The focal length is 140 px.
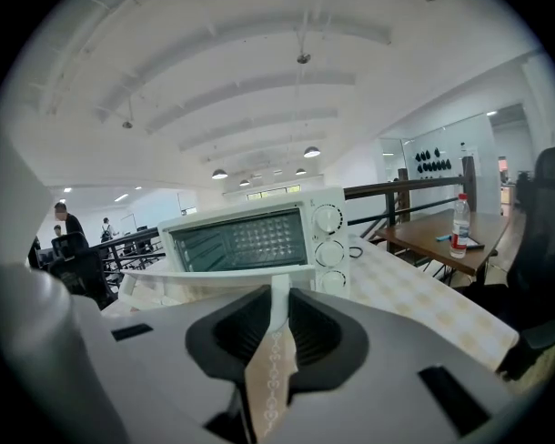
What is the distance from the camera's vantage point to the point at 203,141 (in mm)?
3933

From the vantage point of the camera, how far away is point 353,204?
259.9 centimetres

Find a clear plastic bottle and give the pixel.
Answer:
(461, 223)

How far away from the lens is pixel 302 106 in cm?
320.6

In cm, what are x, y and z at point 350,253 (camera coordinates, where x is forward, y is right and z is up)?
(53.1, 31.1, -13.4)

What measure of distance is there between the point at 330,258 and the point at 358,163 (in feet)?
15.357

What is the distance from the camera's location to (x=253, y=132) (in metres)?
4.069

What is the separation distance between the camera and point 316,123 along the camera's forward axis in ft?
13.161

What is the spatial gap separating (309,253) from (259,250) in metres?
0.315

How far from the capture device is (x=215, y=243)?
0.472 m

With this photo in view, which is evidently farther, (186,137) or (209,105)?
(186,137)

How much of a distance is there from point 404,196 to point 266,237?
3240 mm

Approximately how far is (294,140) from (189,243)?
5.841m

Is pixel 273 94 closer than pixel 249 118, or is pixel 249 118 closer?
pixel 273 94

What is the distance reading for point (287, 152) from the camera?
5.804 m

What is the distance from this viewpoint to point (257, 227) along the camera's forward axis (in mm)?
514

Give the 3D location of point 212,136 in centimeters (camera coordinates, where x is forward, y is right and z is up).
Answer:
(386.5, -216.1, 279.4)

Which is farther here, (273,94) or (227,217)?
(273,94)
